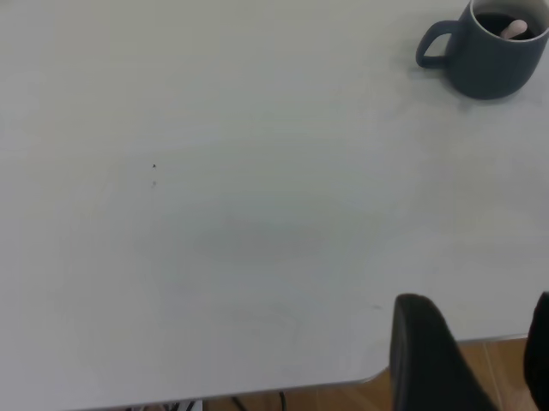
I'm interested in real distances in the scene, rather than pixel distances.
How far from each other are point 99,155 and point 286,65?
0.749 ft

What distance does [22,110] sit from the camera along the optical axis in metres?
0.580

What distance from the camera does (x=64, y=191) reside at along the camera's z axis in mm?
536

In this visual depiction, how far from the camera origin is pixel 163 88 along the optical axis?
1.930ft

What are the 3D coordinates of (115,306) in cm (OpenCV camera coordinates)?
(-15.1, 8.7, 48.4)

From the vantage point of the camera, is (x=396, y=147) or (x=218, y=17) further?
(x=218, y=17)

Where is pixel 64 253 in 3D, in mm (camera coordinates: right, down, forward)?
(-206, 41, 507)

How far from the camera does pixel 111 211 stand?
525mm

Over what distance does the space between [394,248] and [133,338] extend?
25.3 cm

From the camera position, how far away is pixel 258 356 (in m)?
0.462

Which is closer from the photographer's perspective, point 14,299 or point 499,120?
point 14,299

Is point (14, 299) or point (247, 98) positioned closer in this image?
point (14, 299)

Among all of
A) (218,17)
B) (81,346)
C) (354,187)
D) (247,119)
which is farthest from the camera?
(218,17)

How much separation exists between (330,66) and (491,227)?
24.8cm

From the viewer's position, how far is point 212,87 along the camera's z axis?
587 millimetres

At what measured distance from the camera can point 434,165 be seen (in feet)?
1.765

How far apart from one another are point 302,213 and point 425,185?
12.8 centimetres

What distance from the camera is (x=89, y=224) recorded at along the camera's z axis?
20.45 inches

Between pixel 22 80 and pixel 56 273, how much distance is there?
242 millimetres

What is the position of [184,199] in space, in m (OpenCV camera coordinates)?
(-0.097, -0.013, 0.529)

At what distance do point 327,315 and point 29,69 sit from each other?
436 millimetres

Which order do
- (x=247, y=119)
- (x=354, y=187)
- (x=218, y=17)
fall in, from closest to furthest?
1. (x=354, y=187)
2. (x=247, y=119)
3. (x=218, y=17)

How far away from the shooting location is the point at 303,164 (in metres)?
0.542
